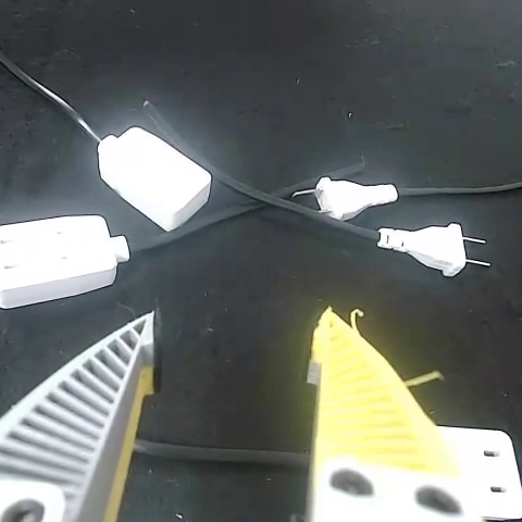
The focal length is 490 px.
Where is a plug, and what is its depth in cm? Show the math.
Position in the image: (436, 247)
Endpoints: (431, 227), (435, 269)
Apparent size = sqrt((435 - 431)**2 + (269 - 227)**2) = 42 px
Real size ~ 2.0 cm
Distance from the camera = focal length * real size / apparent size = 490 * 2.0 / 42 = 23.3 cm
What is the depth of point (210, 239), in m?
0.228
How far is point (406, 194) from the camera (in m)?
0.251
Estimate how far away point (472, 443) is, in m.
0.178
